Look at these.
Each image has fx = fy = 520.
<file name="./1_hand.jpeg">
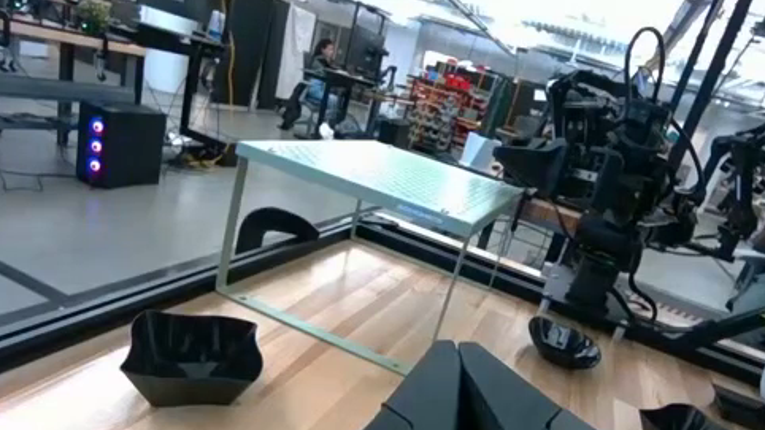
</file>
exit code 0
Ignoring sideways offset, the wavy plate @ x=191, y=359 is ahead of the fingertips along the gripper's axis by 10.0 inches.
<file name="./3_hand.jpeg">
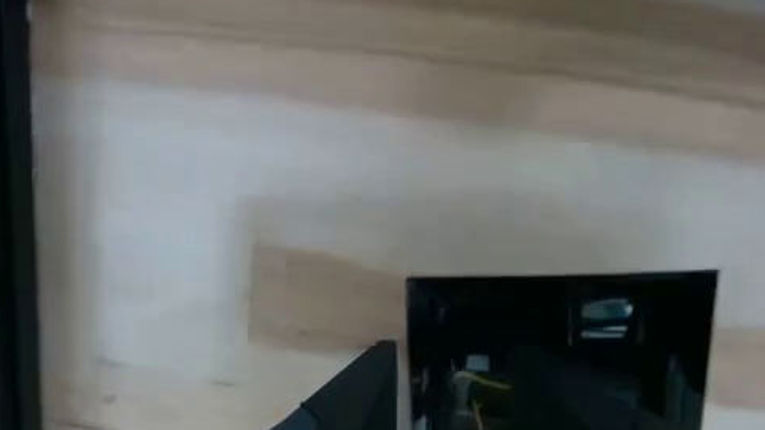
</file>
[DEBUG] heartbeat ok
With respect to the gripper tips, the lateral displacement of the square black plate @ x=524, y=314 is 0.6 inches to the right.
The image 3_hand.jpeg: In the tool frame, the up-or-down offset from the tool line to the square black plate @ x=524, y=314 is 0.3 inches up.
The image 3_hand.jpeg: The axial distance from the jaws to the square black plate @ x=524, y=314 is 0.4 inches.
